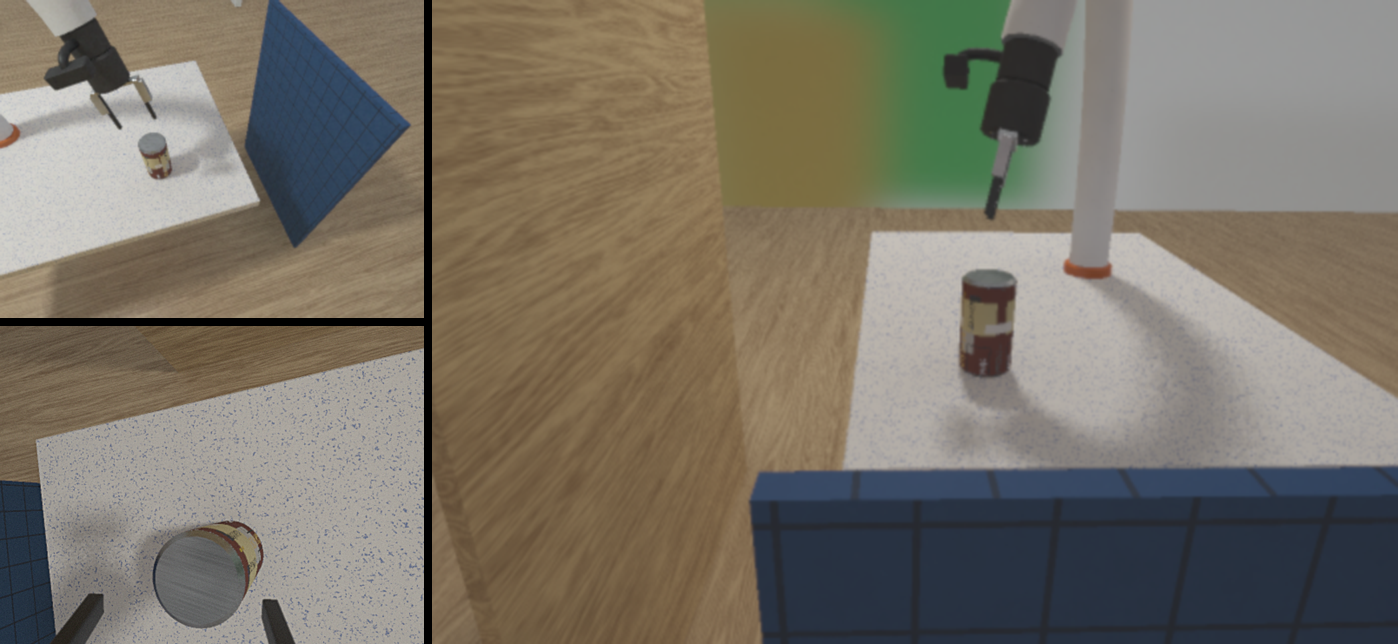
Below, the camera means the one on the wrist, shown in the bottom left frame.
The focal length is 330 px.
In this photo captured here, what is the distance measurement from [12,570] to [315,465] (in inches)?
25.64

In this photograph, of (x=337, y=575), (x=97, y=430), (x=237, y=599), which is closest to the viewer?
(x=237, y=599)

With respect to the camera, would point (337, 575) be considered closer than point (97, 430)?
Yes

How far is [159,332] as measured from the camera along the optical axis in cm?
83.4

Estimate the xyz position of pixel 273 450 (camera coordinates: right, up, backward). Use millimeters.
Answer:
(62, 35, -333)

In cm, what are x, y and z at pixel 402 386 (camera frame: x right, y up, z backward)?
(17.6, 9.1, -30.5)

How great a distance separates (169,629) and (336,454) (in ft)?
0.816

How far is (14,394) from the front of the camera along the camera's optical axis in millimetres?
1248

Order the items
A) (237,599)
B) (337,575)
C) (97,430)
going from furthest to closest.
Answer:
(97,430) > (337,575) > (237,599)

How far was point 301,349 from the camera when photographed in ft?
3.225

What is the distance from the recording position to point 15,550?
692 millimetres

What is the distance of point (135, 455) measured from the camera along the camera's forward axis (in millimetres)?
371

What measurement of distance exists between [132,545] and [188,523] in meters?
0.070

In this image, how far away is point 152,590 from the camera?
1.178 ft

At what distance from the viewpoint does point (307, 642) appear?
0.316 metres

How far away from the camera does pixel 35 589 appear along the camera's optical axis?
72.5 centimetres

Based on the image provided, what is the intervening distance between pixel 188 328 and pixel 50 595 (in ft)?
2.377

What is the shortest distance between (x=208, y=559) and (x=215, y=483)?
0.137 meters

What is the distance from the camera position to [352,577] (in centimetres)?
30.9

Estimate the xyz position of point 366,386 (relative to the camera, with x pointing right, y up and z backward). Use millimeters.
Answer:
(146, 93, -313)

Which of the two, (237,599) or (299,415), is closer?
(237,599)

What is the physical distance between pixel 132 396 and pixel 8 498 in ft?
1.830
